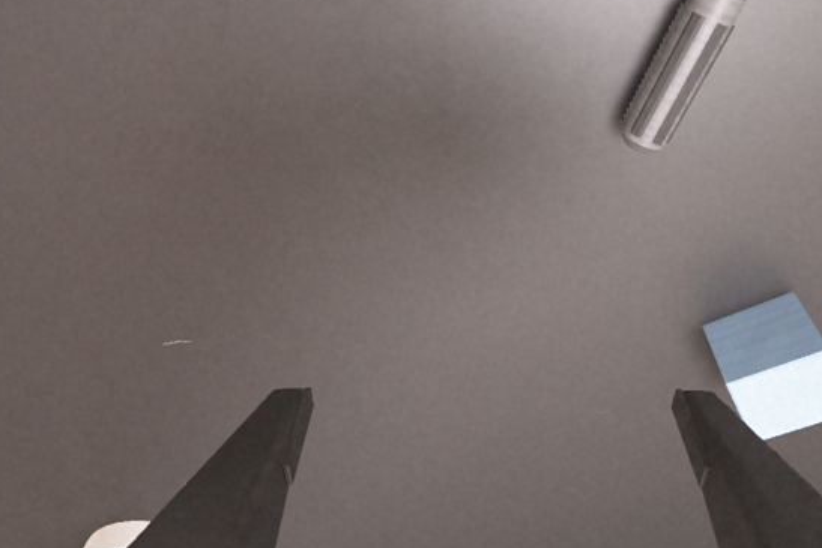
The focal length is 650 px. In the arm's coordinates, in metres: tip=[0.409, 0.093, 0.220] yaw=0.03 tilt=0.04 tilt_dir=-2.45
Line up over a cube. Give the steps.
Cube: pixel (777, 367)
Spot straight below the gripper: (493, 104)
Offset right in the image ≈ 0.103 m
Offset up in the image ≈ -0.080 m
Image right, in the arm's axes = (cos(yaw), sin(yaw)) = (cos(0.03), sin(0.03)) = (1.000, 0.030)
Image up, in the arm's axes = (-sin(yaw), cos(yaw)) = (-0.030, 1.000)
Move = offset right × image right + offset up × image up = 0.103 × (1.000, 0.030) + (-0.080) × (-0.030, 1.000) = (0.105, -0.077) m
Target = tip + move = (0.409, 0.093) + (0.105, -0.077) = (0.514, 0.016) m
Length of the move = √(0.105² + (-0.077)²) = 0.130 m
Lined up before moving (within 0.02 m)? 0.130 ≥ 0.02, so no
